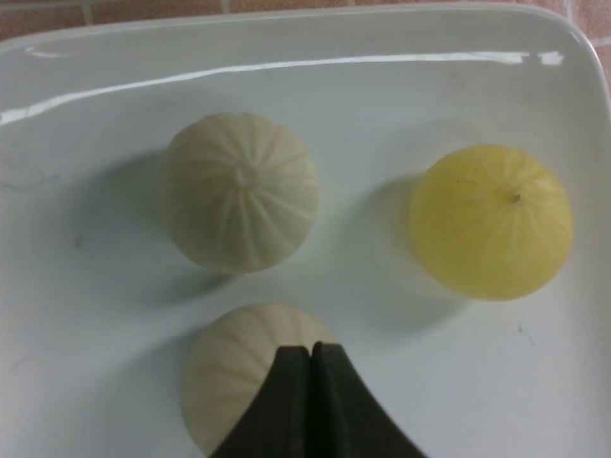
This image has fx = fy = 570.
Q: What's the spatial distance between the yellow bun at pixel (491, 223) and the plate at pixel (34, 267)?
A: Estimated: 14.7 cm.
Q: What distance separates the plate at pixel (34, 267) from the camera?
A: I'd say 18.8 cm.
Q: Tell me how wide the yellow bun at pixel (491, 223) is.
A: About 5.3 cm across.
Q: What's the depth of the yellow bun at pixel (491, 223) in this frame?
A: 18.0 cm from the camera.
